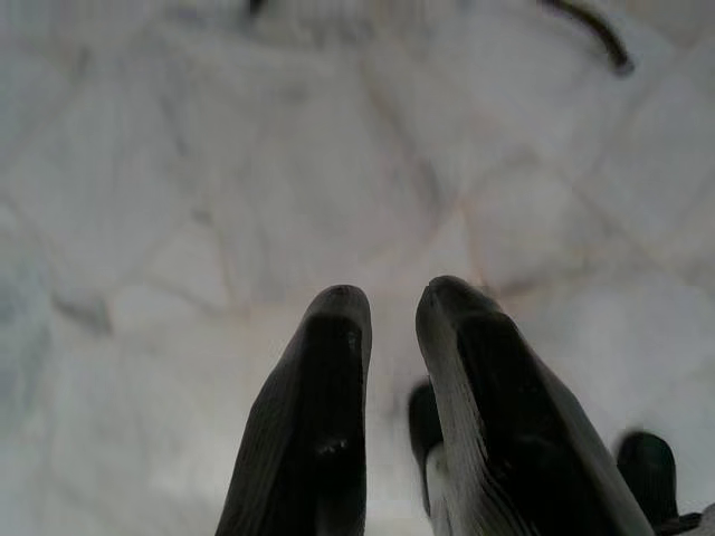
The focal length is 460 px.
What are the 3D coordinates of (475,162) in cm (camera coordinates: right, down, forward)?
(17.8, -16.9, 71.4)

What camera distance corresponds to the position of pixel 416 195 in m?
0.700

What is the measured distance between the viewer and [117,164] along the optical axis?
808 millimetres

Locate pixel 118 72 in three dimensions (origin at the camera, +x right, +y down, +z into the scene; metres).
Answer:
(-0.450, -0.366, 0.830)

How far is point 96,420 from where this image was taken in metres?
0.666

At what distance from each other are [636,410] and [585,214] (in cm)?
28.3

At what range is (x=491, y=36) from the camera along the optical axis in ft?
2.652

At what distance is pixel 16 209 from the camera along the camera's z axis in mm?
815

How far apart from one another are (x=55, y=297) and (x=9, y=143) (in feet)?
1.085

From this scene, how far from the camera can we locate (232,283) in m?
0.695

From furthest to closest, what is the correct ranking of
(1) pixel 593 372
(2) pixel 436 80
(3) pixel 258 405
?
(2) pixel 436 80 → (1) pixel 593 372 → (3) pixel 258 405

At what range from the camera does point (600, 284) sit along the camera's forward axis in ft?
2.131

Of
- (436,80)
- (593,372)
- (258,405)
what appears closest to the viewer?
(258,405)

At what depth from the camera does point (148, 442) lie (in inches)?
25.83

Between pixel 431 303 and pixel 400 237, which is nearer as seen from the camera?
pixel 431 303

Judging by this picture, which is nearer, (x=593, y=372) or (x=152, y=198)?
(x=593, y=372)

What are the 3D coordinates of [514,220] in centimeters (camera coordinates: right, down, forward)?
(22.9, -7.3, 68.0)

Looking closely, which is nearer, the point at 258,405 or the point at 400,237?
the point at 258,405

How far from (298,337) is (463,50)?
841 millimetres

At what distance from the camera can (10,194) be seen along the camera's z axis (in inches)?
32.28

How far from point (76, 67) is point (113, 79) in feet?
0.255

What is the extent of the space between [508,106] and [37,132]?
2.788 ft

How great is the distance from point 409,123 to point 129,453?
0.663 m
